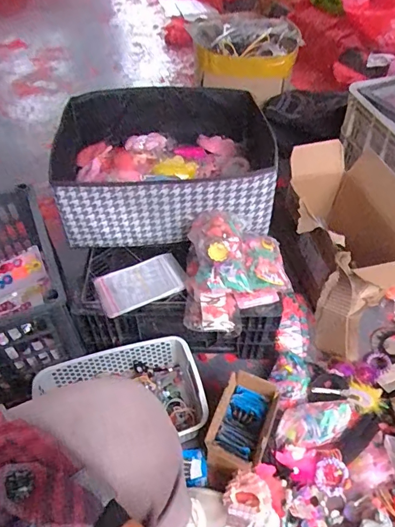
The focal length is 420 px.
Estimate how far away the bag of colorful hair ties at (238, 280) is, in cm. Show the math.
Endpoints: (233, 214), (233, 335)
Actual size: about 21.6 cm
Size in pixels = 335 - 214 = 121 px
Depth = focal length * actual size / size in pixels = 420 * 21.6 / 121 = 75.0 cm
